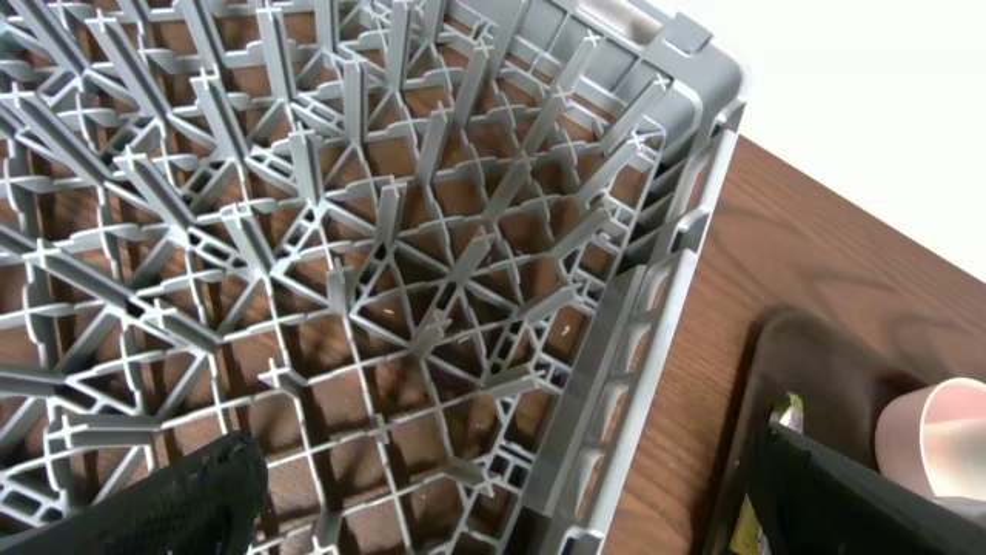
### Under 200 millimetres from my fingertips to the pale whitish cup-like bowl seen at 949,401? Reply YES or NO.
NO

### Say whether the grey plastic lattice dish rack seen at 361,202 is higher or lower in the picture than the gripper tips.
In the picture, the grey plastic lattice dish rack seen at 361,202 appears higher than the gripper tips.

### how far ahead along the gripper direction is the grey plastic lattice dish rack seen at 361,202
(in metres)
About 0.250 metres.

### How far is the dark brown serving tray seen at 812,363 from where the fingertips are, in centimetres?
The fingertips are 39.9 centimetres from the dark brown serving tray seen at 812,363.

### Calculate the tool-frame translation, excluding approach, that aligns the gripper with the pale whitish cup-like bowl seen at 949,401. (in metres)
The in-plane displacement from the gripper axis to the pale whitish cup-like bowl seen at 949,401 amounts to 0.340 metres right and 0.174 metres down.

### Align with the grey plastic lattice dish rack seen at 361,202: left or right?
Left, no doubt.

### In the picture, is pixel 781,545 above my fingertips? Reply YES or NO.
NO.

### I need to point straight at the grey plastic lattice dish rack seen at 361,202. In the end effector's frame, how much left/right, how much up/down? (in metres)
In the gripper frame, pointing the fingers straight at the grey plastic lattice dish rack seen at 361,202 calls for a shift of 0.090 metres left and 0.029 metres down.

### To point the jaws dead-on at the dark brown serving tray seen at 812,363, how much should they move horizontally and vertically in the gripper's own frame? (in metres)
Aligning the claw with the dark brown serving tray seen at 812,363 in gripper coordinates takes 0.255 metres right and 0.165 metres down.

